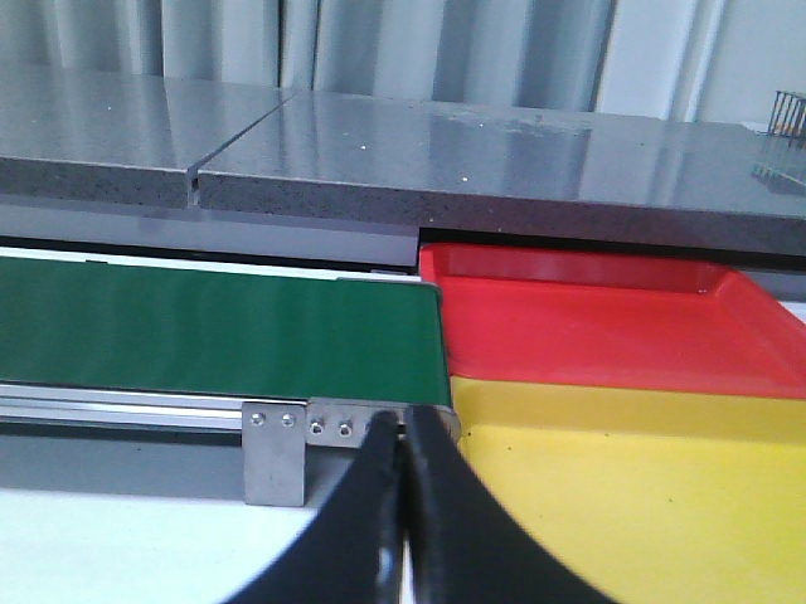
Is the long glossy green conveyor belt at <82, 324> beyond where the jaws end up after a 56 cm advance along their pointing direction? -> No
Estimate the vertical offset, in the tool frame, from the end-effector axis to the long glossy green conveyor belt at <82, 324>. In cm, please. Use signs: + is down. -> 8.1
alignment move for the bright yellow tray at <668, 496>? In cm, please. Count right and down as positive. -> (15.5, 17.5)
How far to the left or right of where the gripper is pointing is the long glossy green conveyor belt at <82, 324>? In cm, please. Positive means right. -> -19.5
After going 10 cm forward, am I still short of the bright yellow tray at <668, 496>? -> Yes
